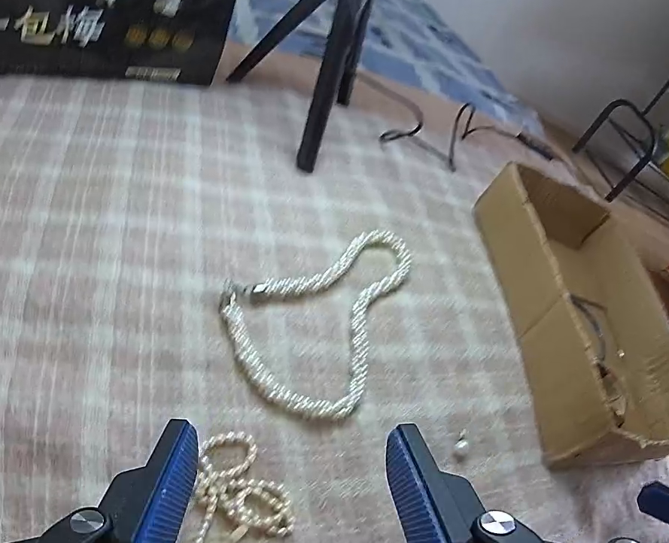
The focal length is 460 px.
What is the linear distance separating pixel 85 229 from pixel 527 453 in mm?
311

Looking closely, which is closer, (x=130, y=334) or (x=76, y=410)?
(x=76, y=410)

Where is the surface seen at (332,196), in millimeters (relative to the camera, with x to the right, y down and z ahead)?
(-1, -57, 348)

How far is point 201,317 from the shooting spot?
0.781ft

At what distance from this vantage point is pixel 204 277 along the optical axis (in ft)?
0.84

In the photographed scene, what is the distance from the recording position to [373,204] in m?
0.36

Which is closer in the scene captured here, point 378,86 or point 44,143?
point 44,143

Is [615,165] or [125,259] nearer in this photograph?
[125,259]

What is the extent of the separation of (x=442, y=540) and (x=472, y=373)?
9.19 inches

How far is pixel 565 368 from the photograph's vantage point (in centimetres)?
27.7

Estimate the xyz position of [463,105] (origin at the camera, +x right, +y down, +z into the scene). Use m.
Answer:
(0.183, -0.234, 0.607)

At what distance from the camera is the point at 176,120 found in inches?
13.21

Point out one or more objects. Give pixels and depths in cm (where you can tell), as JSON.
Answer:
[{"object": "box", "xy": [521, 262], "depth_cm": 34.2}, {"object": "thick twisted pearl necklace", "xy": [326, 330]}, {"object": "small tangled bead strand", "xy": [239, 507]}]

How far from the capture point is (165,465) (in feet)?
0.29

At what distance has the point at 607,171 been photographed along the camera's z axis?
1.91 metres

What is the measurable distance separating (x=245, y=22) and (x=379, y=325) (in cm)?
48.2

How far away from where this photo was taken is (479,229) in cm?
40.9

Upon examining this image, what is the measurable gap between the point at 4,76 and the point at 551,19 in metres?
1.94
